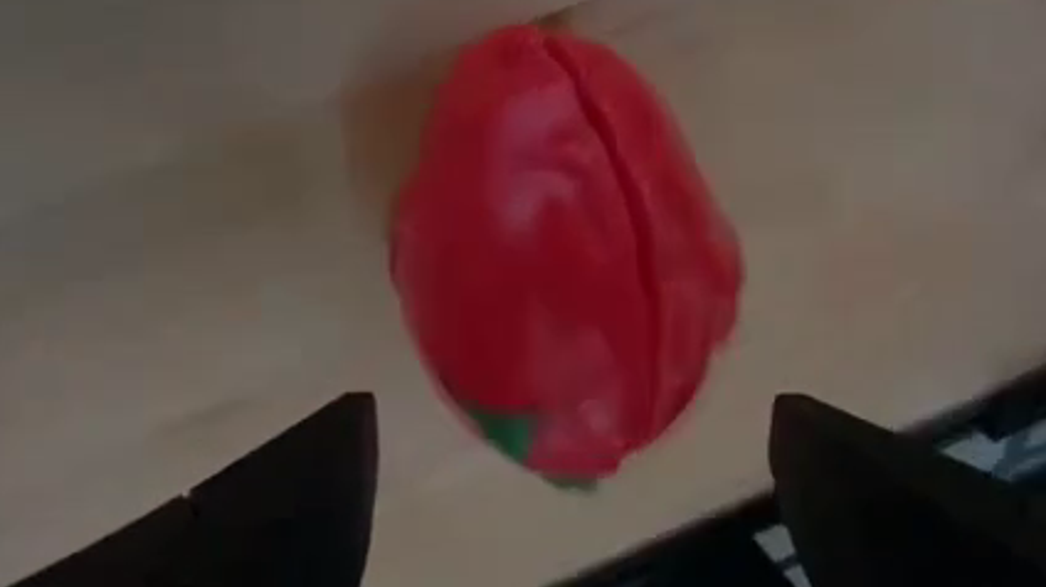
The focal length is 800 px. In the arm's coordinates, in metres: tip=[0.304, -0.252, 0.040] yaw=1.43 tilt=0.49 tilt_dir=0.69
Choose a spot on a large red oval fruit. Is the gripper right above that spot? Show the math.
Large red oval fruit: pixel (566, 270)
Where the gripper would land: (577, 438)
Gap right in the image ≈ -0.002 m
Gap up in the image ≈ 0.028 m
Image right, in the arm's axes = (cos(yaw), sin(yaw)) = (cos(1.43), sin(1.43)) = (0.140, 0.990)
Image up, in the arm's axes = (-sin(yaw), cos(yaw)) = (-0.990, 0.140)
Move = gap right × image right + gap up × image up = -0.002 × (0.140, 0.990) + 0.028 × (-0.990, 0.140) = (-0.028, 0.002) m
New position = tip + move = (0.304, -0.252) + (-0.028, 0.002) = (0.276, -0.250) m
Distance to move = √((-0.028)² + 0.002²) = 0.028 m
Lined up (within 0.02 m)? 0.028 ≥ 0.02, so no
